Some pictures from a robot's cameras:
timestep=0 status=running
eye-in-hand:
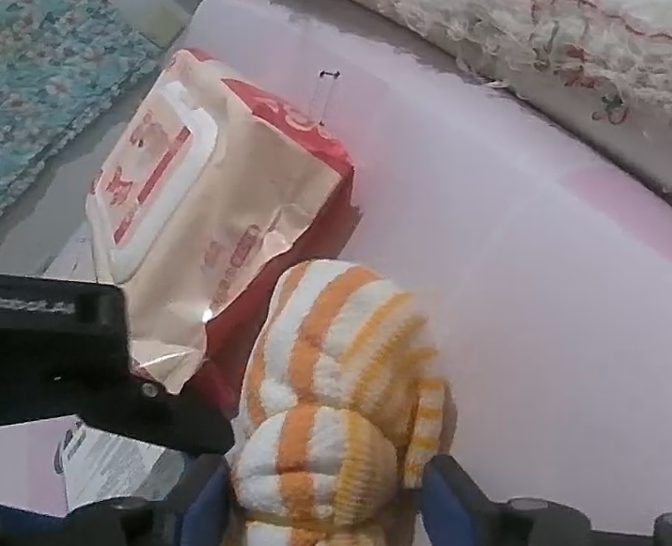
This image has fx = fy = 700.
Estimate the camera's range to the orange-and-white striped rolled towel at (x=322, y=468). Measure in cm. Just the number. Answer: 11.7
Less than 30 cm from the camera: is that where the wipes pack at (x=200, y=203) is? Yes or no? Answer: yes
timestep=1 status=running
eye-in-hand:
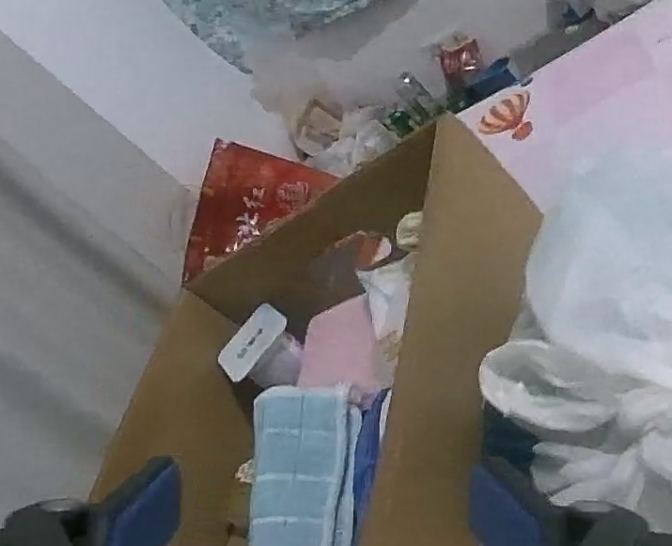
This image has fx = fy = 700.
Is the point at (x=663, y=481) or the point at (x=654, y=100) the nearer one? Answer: point at (x=663, y=481)
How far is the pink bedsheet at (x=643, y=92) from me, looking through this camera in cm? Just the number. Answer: 53.2
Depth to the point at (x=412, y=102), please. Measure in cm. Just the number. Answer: 201.4
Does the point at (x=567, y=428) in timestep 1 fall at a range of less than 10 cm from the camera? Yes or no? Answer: no
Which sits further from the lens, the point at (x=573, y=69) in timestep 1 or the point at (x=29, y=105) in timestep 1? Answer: point at (x=29, y=105) in timestep 1
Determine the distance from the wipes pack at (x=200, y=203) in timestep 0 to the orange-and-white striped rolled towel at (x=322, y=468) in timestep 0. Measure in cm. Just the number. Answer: 14.4
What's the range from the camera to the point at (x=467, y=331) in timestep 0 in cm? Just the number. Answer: 15.5
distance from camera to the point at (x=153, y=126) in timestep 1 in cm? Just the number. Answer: 188.4
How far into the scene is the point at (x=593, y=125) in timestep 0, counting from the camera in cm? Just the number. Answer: 15.7
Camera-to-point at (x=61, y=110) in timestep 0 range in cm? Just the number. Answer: 160.6
